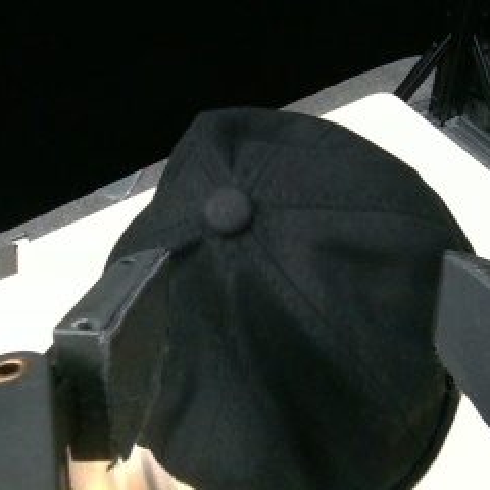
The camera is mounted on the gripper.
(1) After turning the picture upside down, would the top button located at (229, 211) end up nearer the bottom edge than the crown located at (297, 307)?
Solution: Yes.
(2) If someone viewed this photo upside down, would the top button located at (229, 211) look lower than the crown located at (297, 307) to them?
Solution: Yes.
